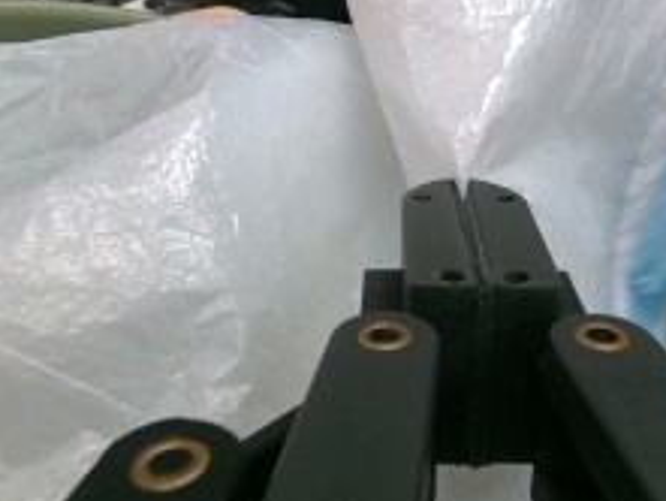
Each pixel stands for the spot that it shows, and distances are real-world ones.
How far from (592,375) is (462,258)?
28 millimetres

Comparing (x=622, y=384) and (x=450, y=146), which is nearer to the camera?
(x=622, y=384)

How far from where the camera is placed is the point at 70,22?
0.709 ft

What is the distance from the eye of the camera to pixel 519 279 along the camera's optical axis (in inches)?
3.38

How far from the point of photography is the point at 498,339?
84mm

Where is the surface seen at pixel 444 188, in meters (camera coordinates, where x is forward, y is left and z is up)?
(0.115, -0.020, 0.011)

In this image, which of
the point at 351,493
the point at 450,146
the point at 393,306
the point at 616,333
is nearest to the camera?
the point at 351,493

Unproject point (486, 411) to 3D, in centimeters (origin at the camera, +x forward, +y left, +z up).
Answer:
(8.7, -2.1, -2.2)

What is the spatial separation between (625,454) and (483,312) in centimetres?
3.1

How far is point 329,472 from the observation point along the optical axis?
0.056m

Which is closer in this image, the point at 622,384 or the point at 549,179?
the point at 622,384

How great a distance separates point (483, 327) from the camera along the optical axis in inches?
3.30

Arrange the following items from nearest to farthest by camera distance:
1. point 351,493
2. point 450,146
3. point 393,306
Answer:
point 351,493, point 393,306, point 450,146

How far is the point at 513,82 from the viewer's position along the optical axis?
0.425ft

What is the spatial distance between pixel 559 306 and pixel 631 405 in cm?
2.4

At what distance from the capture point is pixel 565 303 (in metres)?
0.085

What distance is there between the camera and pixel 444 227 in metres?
0.099

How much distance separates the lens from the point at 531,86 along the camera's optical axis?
133 mm

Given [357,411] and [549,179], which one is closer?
[357,411]

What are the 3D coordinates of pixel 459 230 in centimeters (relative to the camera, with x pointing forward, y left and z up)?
(9.8, -1.9, 0.3)

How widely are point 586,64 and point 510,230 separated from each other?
0.067m

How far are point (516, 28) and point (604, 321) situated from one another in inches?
3.23

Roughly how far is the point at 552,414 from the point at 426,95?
0.257 feet
